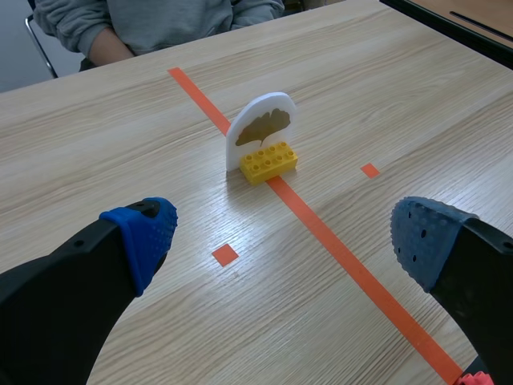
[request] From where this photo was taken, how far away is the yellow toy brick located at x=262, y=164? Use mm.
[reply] 373 mm
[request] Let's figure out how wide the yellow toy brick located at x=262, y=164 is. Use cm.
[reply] 3.5 cm
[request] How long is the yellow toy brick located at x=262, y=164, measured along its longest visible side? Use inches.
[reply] 2.7 in
